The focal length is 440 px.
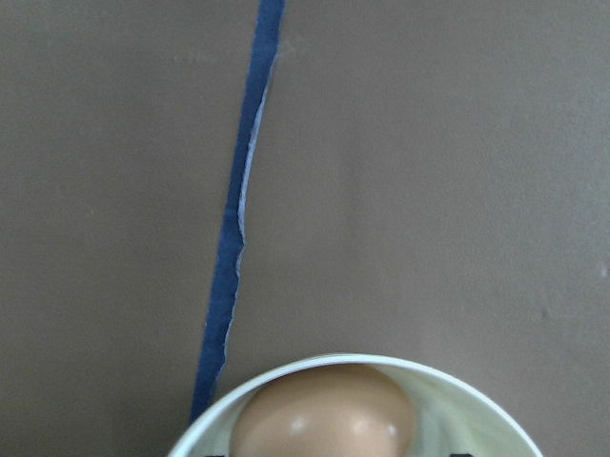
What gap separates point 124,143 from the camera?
0.173 meters

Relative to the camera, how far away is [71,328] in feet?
0.568

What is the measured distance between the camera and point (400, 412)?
6.25 inches

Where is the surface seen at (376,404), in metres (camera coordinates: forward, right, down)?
(0.154, 0.025, 0.061)

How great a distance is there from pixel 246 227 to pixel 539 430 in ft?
0.458

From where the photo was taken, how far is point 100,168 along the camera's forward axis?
17.3 centimetres

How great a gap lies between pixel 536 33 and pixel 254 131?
0.117 m

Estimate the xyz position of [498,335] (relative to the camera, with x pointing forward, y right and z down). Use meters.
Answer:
(0.172, 0.075, 0.041)

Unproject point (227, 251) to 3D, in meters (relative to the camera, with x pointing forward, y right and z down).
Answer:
(0.173, -0.030, 0.008)

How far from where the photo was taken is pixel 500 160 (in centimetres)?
17.2

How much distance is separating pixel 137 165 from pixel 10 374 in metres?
0.097

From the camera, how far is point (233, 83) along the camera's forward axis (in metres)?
0.173

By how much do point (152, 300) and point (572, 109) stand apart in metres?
0.180

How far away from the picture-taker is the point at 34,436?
0.173 m

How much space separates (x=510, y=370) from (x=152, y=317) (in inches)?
5.55

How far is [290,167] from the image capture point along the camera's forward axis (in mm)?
173

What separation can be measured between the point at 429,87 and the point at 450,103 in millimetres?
10

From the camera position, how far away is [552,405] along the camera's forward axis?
0.565 ft
